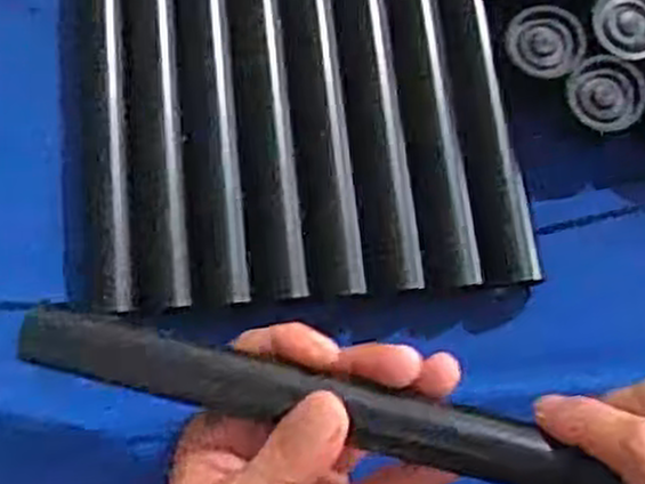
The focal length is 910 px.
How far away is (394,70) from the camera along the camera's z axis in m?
0.422

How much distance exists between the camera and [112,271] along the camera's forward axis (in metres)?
0.410

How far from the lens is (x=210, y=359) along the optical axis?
35.7 centimetres

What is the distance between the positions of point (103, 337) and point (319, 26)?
17.4 centimetres

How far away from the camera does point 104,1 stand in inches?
17.28

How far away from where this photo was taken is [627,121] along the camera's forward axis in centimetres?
39.5

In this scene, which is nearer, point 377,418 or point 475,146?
point 377,418

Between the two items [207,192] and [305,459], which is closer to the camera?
[305,459]

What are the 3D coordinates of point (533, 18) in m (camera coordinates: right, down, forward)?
(0.097, -0.103, 0.408)

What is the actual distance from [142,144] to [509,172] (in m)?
0.168

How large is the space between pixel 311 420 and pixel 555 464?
0.090 meters

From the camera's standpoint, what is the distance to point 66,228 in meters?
0.428

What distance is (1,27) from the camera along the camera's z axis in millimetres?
450

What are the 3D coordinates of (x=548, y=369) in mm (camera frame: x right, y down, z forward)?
(101, 57, 406)

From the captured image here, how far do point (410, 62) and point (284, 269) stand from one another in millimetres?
114

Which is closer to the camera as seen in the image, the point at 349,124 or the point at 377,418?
the point at 377,418

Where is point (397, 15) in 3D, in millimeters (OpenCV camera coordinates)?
(36, -109, 428)

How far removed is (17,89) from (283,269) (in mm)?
161

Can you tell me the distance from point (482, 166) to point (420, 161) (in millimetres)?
28

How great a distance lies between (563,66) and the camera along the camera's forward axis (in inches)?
15.83

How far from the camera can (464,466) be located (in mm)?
345
